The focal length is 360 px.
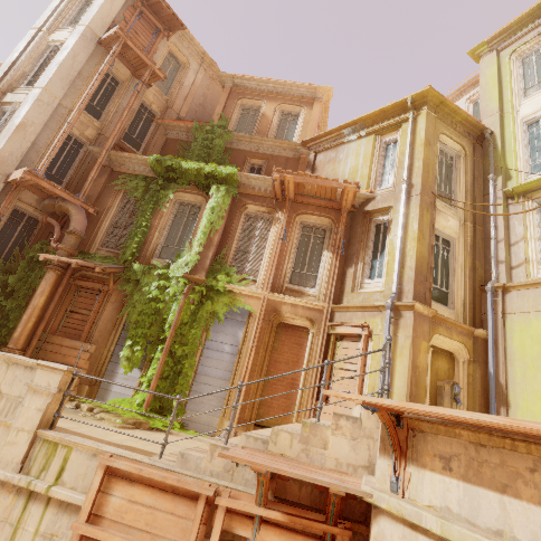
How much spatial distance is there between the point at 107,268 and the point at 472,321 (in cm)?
1214

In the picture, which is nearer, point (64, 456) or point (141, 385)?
point (64, 456)

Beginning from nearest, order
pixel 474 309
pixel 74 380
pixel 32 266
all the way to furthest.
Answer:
pixel 74 380, pixel 474 309, pixel 32 266

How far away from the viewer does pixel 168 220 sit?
47.5ft

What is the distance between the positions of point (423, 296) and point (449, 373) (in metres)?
2.49

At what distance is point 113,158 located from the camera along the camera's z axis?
49.3 ft

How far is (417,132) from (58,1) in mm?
17941

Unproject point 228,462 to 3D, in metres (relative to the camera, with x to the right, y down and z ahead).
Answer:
(-0.65, 3.02, 6.09)

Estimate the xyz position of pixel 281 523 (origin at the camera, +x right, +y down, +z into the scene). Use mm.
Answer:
(178, 3616, 5536)

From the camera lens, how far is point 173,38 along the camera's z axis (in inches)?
745

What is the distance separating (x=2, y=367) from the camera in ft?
24.2

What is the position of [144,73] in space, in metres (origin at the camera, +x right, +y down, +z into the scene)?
(-5.74, -9.11, 15.99)

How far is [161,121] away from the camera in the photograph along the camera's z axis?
18.3m

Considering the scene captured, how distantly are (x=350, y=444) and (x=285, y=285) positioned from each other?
764cm

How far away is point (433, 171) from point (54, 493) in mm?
13127

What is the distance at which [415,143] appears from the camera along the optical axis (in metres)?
12.5

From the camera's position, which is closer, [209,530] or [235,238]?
[209,530]

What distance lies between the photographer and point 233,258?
13680 millimetres

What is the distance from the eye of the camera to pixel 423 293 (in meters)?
10.6

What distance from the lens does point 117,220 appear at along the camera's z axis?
14.7 metres

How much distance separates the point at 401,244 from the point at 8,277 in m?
13.5

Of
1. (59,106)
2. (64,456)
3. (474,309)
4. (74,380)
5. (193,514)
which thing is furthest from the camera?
(59,106)

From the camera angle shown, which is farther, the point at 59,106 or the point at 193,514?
the point at 59,106
